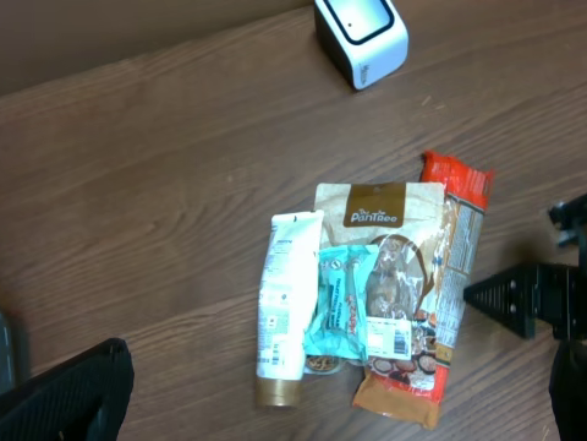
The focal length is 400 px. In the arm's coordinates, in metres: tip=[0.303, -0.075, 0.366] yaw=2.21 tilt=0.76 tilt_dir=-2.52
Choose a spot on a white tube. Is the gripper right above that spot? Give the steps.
White tube: pixel (289, 281)
Going straight down, the gripper lands at: (328, 351)
Error right in the picture ≈ -0.044 m
Error up in the picture ≈ 0.075 m
Picture right, in the arm's axes = (cos(yaw), sin(yaw)) = (cos(2.21), sin(2.21)) = (-0.597, 0.803)
Picture up, in the arm's axes = (-sin(yaw), cos(yaw)) = (-0.803, -0.597)
Move = error right * picture right + error up * picture up = -0.044 * (-0.597, 0.803) + 0.075 * (-0.803, -0.597) = (-0.034, -0.080) m
Target = tip + move = (0.303, -0.075) + (-0.034, -0.080) = (0.269, -0.155) m
Distance to move = sqrt((-0.034)^2 + (-0.080)^2) = 0.087 m
Lined up (within 0.02 m)? 0.087 >= 0.02, so no
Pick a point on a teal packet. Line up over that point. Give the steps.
Teal packet: pixel (335, 337)
Going straight down, the gripper lands at: (328, 351)
Error right in the picture ≈ 0.008 m
Error up in the picture ≈ 0.014 m
Picture right, in the arm's axes = (cos(yaw), sin(yaw)) = (cos(2.21), sin(2.21)) = (-0.597, 0.803)
Picture up, in the arm's axes = (-sin(yaw), cos(yaw)) = (-0.803, -0.597)
Move = error right * picture right + error up * picture up = 0.008 * (-0.597, 0.803) + 0.014 * (-0.803, -0.597) = (-0.016, -0.002) m
Target = tip + move = (0.303, -0.075) + (-0.016, -0.002) = (0.287, -0.077) m
Distance to move = sqrt((-0.016)^2 + (-0.002)^2) = 0.016 m
Lined up to begin with (within 0.02 m)? 0.016 < 0.02, so yes
